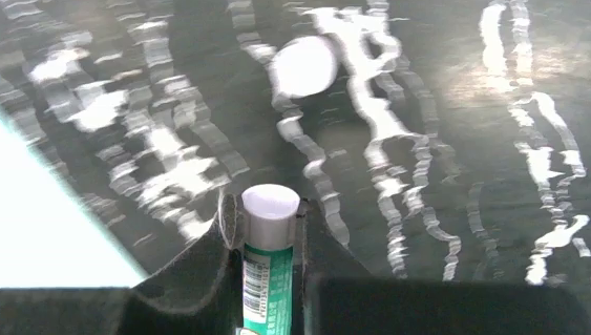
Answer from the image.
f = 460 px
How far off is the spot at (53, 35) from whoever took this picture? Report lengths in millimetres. 211 millimeters
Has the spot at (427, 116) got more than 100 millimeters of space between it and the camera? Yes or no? yes
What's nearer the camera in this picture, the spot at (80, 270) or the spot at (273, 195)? the spot at (273, 195)
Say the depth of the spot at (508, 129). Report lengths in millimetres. 194 millimeters
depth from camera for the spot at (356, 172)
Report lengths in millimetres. 215 millimeters
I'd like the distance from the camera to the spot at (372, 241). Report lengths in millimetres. 230 millimeters
